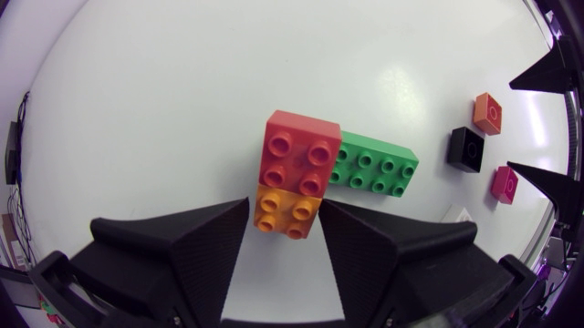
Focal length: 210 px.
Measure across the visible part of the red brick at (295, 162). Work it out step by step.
Real size ~ 4.3 cm
Edge pixels: (289, 190), (307, 118)
Size in the image = sqrt((307 - 289)**2 + (190 - 118)**2) = 74 px
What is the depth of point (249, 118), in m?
0.158
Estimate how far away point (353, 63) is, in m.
0.155
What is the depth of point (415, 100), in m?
0.148
